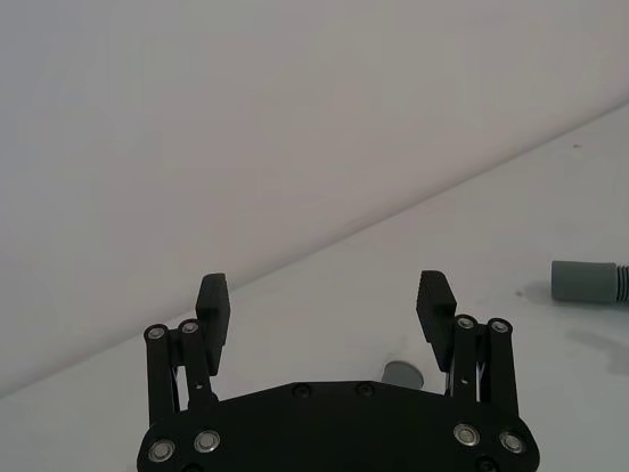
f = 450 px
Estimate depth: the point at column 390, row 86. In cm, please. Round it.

42 cm.

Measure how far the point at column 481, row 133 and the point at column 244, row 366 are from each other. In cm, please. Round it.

39 cm.

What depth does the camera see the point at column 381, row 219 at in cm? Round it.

46 cm.

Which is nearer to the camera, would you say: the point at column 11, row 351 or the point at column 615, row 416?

The point at column 615, row 416.

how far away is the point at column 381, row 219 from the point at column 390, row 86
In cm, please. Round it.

13 cm.

